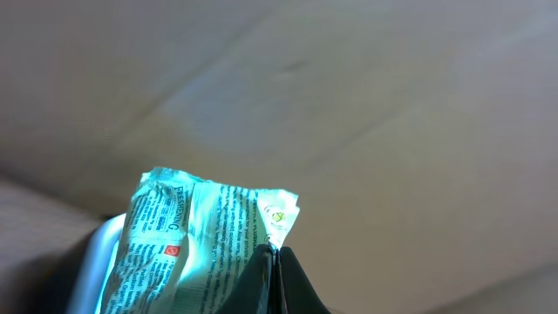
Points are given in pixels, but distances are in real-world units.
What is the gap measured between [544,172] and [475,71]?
24.0cm

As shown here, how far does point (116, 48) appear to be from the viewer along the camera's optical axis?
7.21 inches

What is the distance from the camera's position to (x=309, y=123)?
0.248m

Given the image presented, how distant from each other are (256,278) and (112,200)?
24.5cm

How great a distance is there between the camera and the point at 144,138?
22.9 centimetres

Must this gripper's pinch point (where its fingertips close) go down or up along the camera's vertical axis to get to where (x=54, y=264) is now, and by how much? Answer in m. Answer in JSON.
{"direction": "down", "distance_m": 0.045}

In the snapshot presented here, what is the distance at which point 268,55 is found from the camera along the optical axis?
0.666ft

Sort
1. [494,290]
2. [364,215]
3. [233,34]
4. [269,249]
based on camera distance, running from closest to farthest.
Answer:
[269,249]
[233,34]
[364,215]
[494,290]

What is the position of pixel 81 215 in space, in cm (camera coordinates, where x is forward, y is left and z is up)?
(24.2, 16.8, -5.1)

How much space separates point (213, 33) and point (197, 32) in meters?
0.010

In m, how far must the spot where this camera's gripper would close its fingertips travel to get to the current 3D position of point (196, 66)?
0.154

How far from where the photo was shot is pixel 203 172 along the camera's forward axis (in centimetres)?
26.4

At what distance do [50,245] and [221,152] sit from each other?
0.478ft

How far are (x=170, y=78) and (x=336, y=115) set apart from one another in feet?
0.455

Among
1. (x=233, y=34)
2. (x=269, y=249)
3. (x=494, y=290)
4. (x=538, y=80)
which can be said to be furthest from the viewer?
(x=494, y=290)

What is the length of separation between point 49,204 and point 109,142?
0.070 meters

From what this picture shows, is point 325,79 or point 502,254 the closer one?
point 325,79

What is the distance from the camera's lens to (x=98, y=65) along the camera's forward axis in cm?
18.8

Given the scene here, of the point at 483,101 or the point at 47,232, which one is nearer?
the point at 47,232

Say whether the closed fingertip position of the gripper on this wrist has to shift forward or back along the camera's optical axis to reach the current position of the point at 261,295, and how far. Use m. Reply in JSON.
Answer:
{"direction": "back", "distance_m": 0.032}

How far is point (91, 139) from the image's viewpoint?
0.726ft

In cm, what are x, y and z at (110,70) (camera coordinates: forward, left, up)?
(19.1, 11.3, 5.8)

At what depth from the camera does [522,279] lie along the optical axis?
0.654 metres

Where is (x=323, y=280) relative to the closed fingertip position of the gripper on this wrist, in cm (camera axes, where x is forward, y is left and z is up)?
(35.2, -7.4, -16.3)

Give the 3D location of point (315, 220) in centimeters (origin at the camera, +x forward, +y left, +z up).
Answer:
(34.4, -4.7, -7.8)

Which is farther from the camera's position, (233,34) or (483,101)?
(483,101)

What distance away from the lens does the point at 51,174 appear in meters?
0.233
